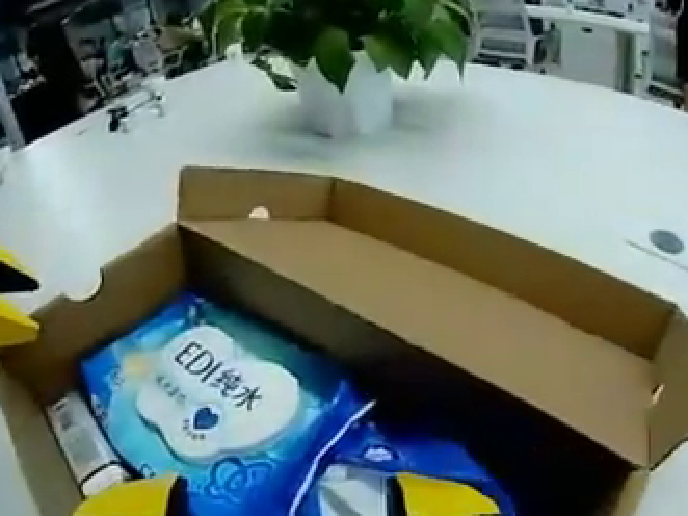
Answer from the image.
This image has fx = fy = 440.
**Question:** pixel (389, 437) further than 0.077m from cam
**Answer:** Yes.

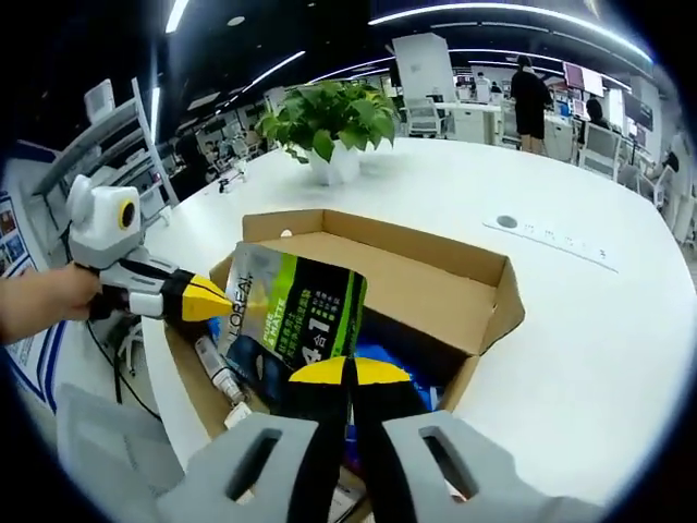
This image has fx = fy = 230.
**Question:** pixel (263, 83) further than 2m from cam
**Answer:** Yes.

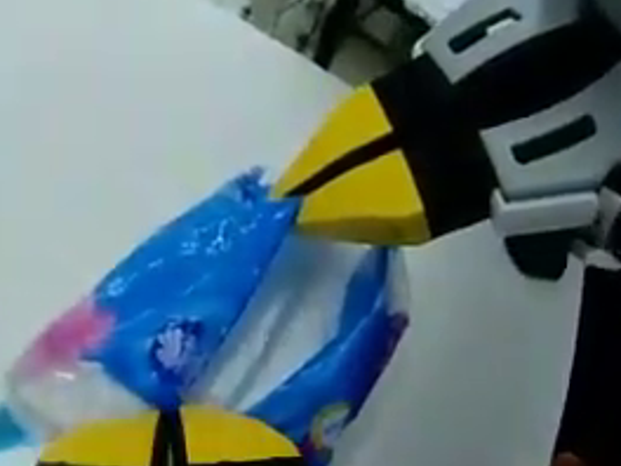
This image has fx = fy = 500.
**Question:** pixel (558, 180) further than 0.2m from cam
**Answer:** No.

